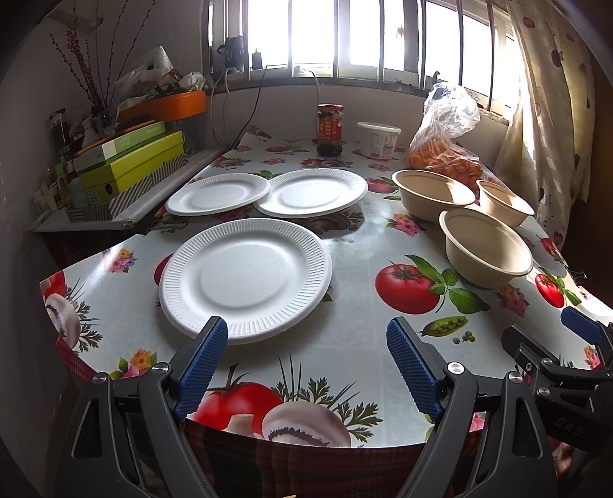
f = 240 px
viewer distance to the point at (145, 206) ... 15 in
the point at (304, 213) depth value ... 12 in
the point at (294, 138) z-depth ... 28 in
